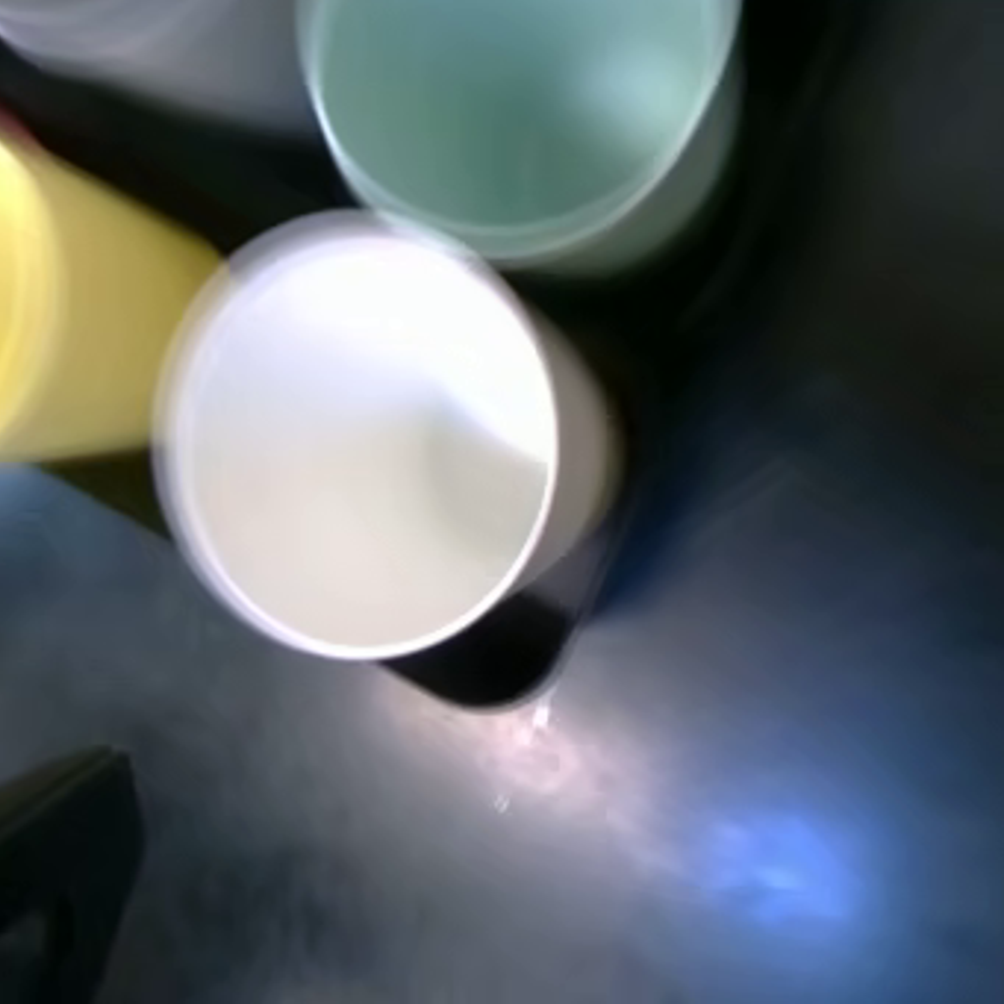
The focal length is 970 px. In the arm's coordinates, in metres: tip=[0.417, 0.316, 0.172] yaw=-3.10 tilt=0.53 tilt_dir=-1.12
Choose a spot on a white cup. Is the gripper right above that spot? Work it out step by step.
White cup: at (363, 443)
Spot straight below the gripper: (739, 621)
Gap right in the picture: about -0.076 m
Gap up in the picture: about 0.040 m
Picture right, in the arm's axes = (cos(yaw), sin(yaw)) = (cos(-3.10), sin(-3.10)) = (-0.999, -0.042)
Picture up, in the arm's axes = (-sin(yaw), cos(yaw)) = (0.042, -0.999)
Move = gap right * picture right + gap up * picture up = -0.076 * (-0.999, -0.042) + 0.040 * (0.042, -0.999) = (0.078, -0.037) m
New position = tip + move = (0.417, 0.316) + (0.078, -0.037) = (0.495, 0.279) m
Length of the move = sqrt(0.078^2 + (-0.037)^2) = 0.086 m
Lined up (within 0.02 m)? 0.086 >= 0.02, so no
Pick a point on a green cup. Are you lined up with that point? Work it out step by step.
Green cup: at (522, 78)
Spot straight below the gripper: (739, 621)
Gap right in the picture: about -0.050 m
Gap up in the picture: about 0.125 m
Picture right, in the arm's axes = (cos(yaw), sin(yaw)) = (cos(-3.10), sin(-3.10)) = (-0.999, -0.042)
Picture up, in the arm's axes = (-sin(yaw), cos(yaw)) = (0.042, -0.999)
Move = gap right * picture right + gap up * picture up = -0.050 * (-0.999, -0.042) + 0.125 * (0.042, -0.999) = (0.055, -0.123) m
New position = tip + move = (0.417, 0.316) + (0.055, -0.123) = (0.472, 0.193) m
Length of the move = sqrt(0.055^2 + (-0.123)^2) = 0.135 m
Lined up (within 0.02 m)? 0.135 >= 0.02, so no
